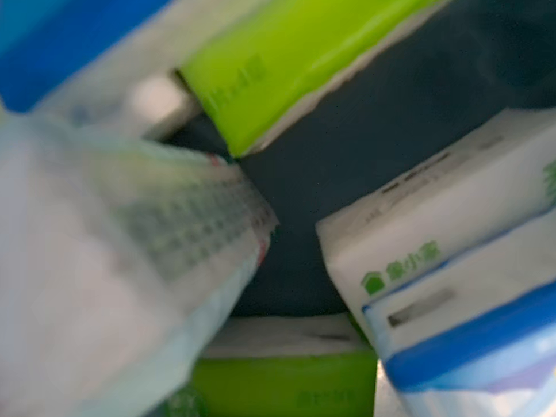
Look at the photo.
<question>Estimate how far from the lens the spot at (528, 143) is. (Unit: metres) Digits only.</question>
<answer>0.076</answer>
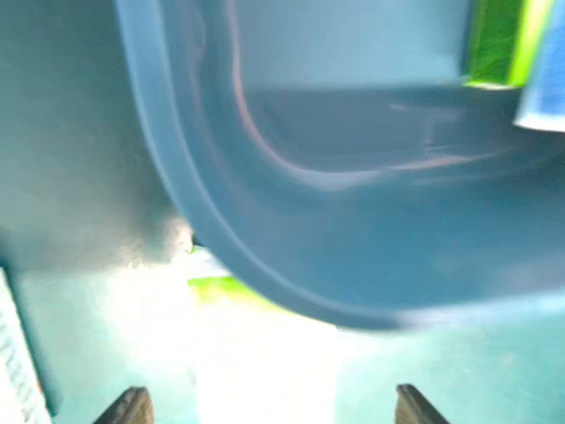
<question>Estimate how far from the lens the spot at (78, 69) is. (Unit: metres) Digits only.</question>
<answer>0.099</answer>
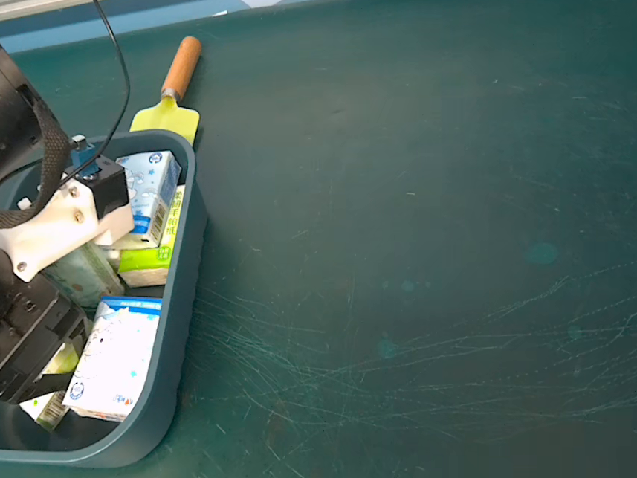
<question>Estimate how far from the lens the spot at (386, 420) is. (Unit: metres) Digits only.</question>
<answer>0.314</answer>
